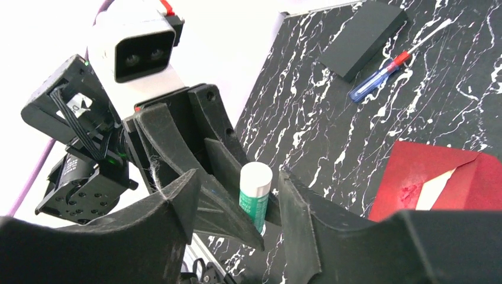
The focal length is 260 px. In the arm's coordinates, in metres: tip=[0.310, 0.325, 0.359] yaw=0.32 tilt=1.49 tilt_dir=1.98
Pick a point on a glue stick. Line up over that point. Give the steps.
Glue stick: pixel (255, 171)
Where the gripper would land: (250, 179)
Offset right in the picture ≈ 0.001 m
Offset up in the picture ≈ 0.006 m
Picture right, in the arm's axes = (cos(yaw), sin(yaw)) = (cos(0.32), sin(0.32)) = (0.949, 0.315)
Picture up, in the arm's axes = (-sin(yaw), cos(yaw)) = (-0.315, 0.949)
Move = offset right × picture right + offset up × picture up = 0.001 × (0.949, 0.315) + 0.006 × (-0.315, 0.949) = (-0.001, 0.006) m
Target = tip + move = (0.310, 0.325) + (-0.001, 0.006) = (0.309, 0.331) m
Length of the move = √((-0.001)² + 0.006²) = 0.006 m
Lined up already (within 0.02 m)? 0.006 < 0.02, so yes
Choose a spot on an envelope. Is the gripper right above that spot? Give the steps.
Envelope: pixel (438, 177)
Where the gripper would land: (250, 179)
Offset right in the picture ≈ 0.046 m
Offset up in the picture ≈ 0.087 m
Picture right, in the arm's axes = (cos(yaw), sin(yaw)) = (cos(0.32), sin(0.32)) = (0.949, 0.315)
Picture up, in the arm's axes = (-sin(yaw), cos(yaw)) = (-0.315, 0.949)
Move = offset right × picture right + offset up × picture up = 0.046 × (0.949, 0.315) + 0.087 × (-0.315, 0.949) = (0.016, 0.097) m
Target = tip + move = (0.310, 0.325) + (0.016, 0.097) = (0.326, 0.422) m
Length of the move = √(0.016² + 0.097²) = 0.098 m
Lined up (within 0.02 m)? 0.098 ≥ 0.02, so no
